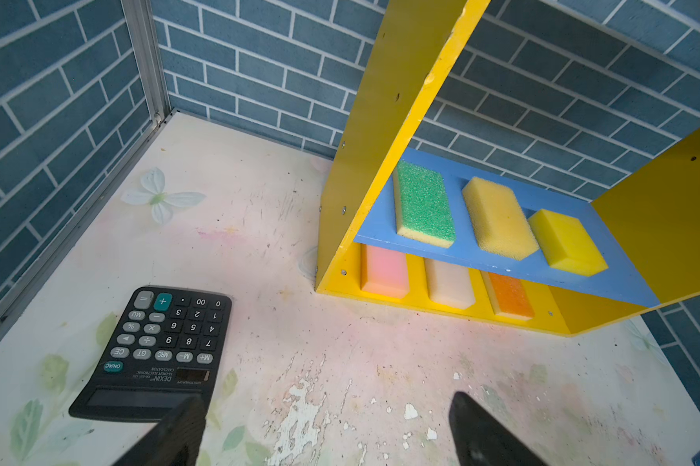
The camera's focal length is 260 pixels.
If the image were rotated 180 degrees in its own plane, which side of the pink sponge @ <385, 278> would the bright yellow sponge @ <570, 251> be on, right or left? left
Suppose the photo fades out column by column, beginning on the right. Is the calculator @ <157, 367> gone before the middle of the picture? no
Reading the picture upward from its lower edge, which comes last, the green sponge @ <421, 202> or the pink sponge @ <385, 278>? the green sponge
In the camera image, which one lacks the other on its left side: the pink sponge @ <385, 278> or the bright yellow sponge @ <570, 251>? the pink sponge
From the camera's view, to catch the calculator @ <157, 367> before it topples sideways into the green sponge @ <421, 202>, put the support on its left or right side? right
